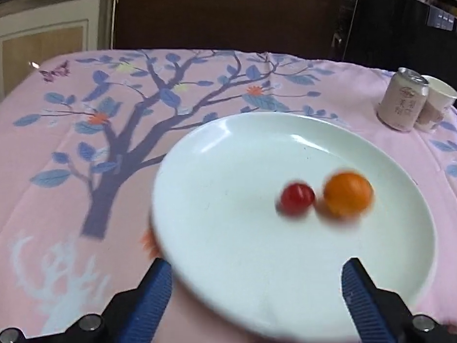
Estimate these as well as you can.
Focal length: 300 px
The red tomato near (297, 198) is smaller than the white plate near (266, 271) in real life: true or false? true
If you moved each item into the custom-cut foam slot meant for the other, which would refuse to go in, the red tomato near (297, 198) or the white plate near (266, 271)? the white plate
